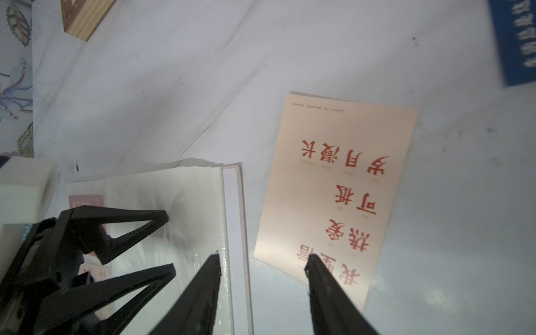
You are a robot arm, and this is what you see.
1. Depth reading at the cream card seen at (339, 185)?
About 6 inches.
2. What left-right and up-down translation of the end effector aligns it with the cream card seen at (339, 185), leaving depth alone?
2 inches to the right and 0 inches up, then it's aligned.
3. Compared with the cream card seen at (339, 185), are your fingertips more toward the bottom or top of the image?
The fingertips are closer to the bottom edge than the cream card seen at (339, 185).
